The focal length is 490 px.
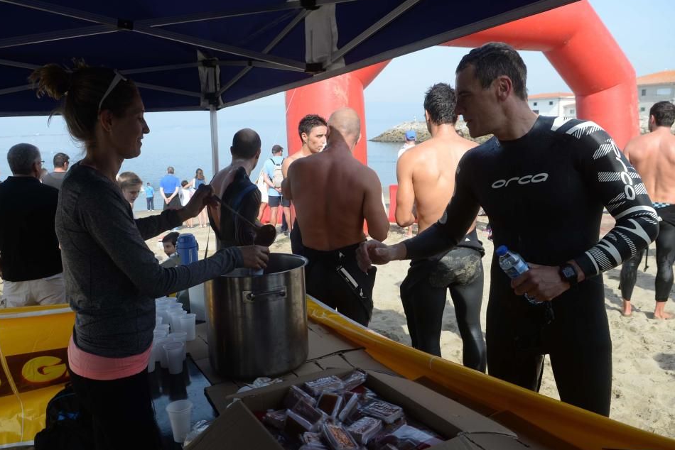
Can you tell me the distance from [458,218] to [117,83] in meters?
1.37

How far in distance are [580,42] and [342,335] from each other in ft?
24.6

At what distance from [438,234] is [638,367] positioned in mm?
2480

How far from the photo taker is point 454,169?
126 inches

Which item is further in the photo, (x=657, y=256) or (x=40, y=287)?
(x=657, y=256)

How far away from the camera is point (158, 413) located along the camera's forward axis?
4.74ft

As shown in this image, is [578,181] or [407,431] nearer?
[407,431]

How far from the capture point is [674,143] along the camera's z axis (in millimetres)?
4431

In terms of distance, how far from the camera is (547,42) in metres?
7.45

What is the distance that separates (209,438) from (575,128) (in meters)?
1.45

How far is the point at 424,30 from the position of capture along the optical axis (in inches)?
77.0

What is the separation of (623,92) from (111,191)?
9043 mm

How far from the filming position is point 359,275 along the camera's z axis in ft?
9.63

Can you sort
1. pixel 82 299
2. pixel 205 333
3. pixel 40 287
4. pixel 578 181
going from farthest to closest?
pixel 40 287
pixel 205 333
pixel 578 181
pixel 82 299

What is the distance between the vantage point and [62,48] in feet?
8.28

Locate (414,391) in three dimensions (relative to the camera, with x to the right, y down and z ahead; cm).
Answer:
(19, 41, 120)

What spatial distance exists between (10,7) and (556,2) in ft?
6.51

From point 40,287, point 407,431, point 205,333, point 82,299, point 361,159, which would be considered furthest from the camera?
point 361,159

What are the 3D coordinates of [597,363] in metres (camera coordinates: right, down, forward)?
(0.88, 0.47, 1.64)

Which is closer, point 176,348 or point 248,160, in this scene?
point 176,348

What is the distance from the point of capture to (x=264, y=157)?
950 centimetres

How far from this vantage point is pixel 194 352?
1.86 m

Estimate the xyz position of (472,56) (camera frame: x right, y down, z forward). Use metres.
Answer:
(0.48, -0.60, 1.72)
